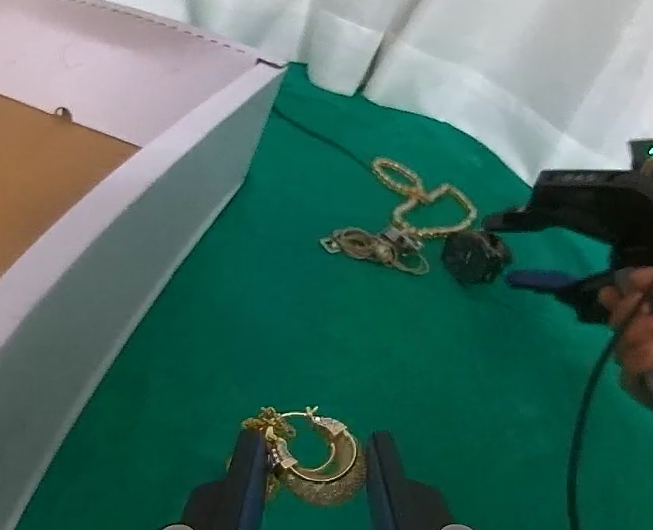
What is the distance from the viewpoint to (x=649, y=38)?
0.477 meters

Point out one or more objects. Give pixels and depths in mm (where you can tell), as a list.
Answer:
- gold chain (425, 200)
- white box (70, 308): 130 mm
- green cloth (317, 292): 298 mm

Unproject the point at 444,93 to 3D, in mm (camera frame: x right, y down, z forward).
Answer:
(156, -230, 588)

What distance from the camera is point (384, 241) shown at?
1.189 ft

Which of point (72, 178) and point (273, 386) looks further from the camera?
point (72, 178)

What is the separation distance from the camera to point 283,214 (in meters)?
0.344

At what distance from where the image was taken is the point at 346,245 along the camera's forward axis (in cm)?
34.3

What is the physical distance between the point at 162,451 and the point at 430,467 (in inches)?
5.54

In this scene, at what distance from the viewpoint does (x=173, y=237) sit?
0.743ft

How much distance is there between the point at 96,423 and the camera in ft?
0.593

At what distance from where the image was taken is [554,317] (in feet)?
1.306

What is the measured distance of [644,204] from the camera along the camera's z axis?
0.218 metres

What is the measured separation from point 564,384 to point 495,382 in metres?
0.082

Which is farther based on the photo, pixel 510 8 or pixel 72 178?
pixel 510 8

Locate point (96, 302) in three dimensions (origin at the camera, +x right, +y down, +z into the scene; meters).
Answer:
(-0.082, 0.011, 0.154)

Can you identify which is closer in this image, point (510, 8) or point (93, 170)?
point (93, 170)

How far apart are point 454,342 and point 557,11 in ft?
1.568

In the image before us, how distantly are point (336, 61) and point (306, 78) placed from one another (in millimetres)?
45
